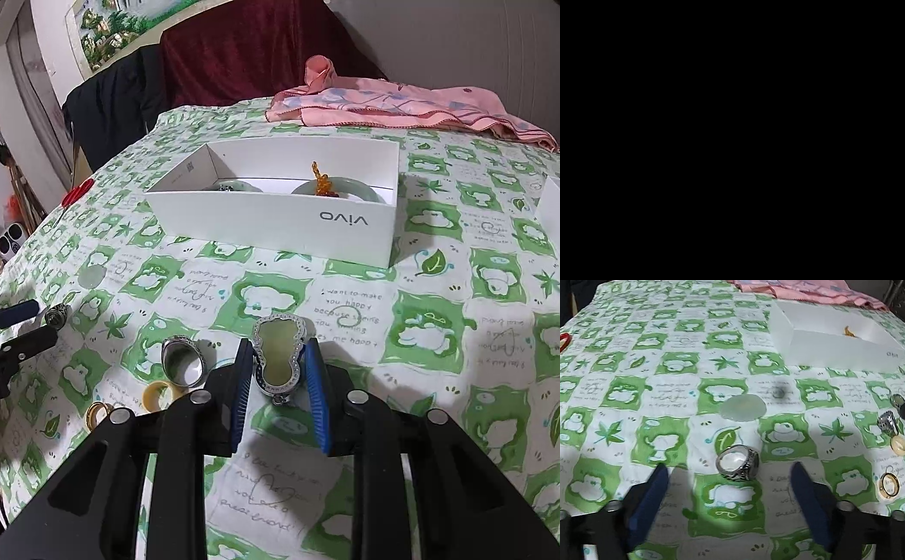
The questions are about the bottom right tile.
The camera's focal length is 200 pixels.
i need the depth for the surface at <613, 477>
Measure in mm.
120
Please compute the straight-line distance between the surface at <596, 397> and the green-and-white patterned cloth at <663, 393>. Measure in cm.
7.2
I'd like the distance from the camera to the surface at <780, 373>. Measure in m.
0.202
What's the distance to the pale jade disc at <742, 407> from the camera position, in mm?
168
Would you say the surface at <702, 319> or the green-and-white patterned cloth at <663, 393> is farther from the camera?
surface at <702, 319>
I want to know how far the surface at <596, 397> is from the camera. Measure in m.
0.167
